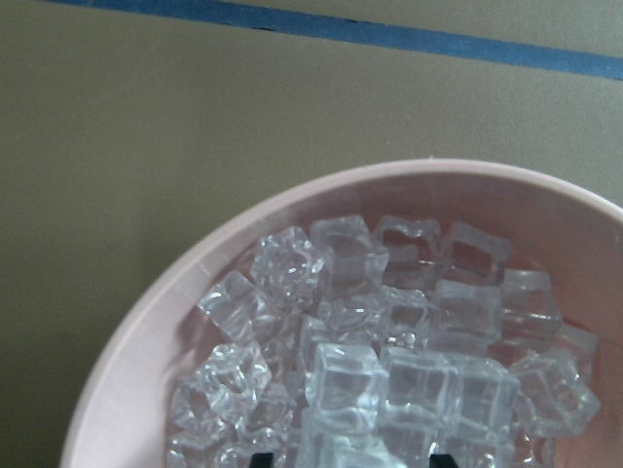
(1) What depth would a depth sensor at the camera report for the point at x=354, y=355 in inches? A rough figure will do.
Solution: 6 inches.
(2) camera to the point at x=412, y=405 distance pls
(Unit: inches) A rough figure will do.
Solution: 6 inches.
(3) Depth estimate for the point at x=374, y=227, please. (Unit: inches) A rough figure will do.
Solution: 7 inches.
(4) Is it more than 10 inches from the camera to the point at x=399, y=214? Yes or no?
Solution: No.
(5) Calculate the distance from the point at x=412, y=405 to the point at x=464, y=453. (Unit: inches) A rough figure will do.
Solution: 1 inch.
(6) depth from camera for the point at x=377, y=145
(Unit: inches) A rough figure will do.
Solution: 8 inches.
